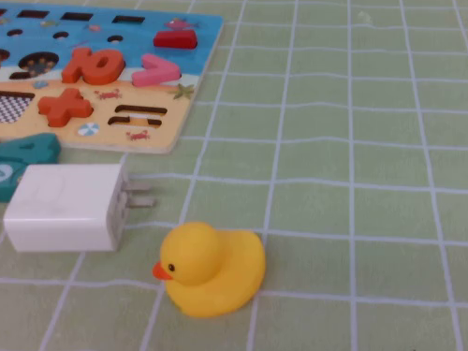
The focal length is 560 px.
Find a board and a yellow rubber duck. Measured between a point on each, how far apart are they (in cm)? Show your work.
Board: at (117, 115), depth ~ 39.5 cm
Yellow rubber duck: at (212, 270), depth ~ 26.9 cm
Gap in the image plane ~ 11.7 cm
Depth gap = 39.5 - 26.9 = 12.6 cm
Total distance = sqrt(gap in the image plane**2 + depth gap**2) = sqrt(11.7**2 + 12.6**2) = 17.2 cm
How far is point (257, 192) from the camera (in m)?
0.350
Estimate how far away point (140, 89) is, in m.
0.417
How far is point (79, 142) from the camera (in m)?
0.376
